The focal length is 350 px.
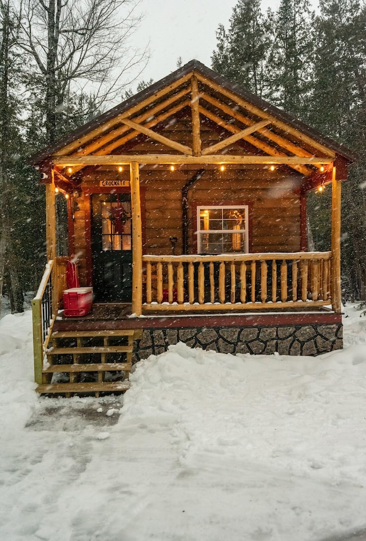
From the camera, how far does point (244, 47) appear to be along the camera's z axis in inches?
674

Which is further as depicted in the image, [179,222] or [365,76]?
[365,76]

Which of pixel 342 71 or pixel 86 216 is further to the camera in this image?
pixel 342 71

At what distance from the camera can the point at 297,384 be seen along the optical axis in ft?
15.6

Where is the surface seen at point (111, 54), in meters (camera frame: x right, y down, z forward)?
(-2.91, -8.78, 14.23)

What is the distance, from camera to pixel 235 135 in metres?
5.82

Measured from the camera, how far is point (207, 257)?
621cm

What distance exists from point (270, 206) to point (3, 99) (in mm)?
10485

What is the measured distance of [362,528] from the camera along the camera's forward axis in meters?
2.43

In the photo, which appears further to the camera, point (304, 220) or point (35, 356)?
point (304, 220)

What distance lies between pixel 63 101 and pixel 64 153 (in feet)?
31.0

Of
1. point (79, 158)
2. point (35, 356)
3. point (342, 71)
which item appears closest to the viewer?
point (35, 356)

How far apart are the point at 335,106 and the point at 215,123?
40.8 ft

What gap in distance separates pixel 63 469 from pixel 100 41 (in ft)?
51.5

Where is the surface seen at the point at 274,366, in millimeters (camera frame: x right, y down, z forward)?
(1431, 1507, 5500)

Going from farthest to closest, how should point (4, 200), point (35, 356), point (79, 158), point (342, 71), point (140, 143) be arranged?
point (342, 71), point (4, 200), point (140, 143), point (79, 158), point (35, 356)

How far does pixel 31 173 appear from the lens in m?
17.8

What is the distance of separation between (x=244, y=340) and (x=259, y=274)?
7.82ft

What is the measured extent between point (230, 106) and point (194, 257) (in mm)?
2861

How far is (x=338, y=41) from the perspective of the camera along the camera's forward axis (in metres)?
17.8

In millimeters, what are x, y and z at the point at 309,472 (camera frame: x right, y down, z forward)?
(1085, 1728, 3002)

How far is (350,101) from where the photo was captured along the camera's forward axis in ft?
58.2

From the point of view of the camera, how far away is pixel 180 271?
6133 mm
